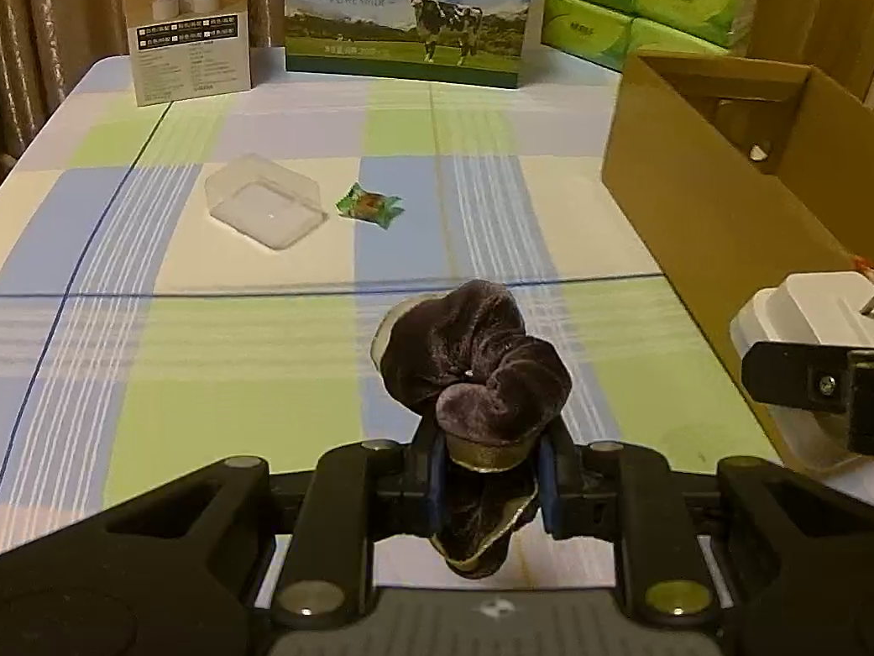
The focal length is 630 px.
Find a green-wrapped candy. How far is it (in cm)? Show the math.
Location: (368, 205)
Opposite edges: (343, 196), (397, 217)
Apparent span = sqrt((397 - 343)**2 + (217 - 196)**2) = 58 px
Physical span ~ 4.7 cm
Distance from the camera = focal length * physical span / apparent span = 630 * 4.7 / 58 = 51.1 cm
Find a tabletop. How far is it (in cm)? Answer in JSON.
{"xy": [245, 371], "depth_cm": 36.0}
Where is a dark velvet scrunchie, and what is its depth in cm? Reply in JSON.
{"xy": [472, 363], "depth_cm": 14.5}
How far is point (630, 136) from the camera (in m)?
0.505
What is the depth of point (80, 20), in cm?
128.0
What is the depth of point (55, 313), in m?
0.364
